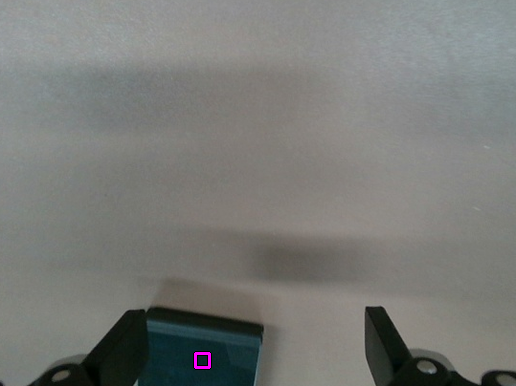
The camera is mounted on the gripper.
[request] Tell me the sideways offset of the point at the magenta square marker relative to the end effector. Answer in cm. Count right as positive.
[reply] -3.4
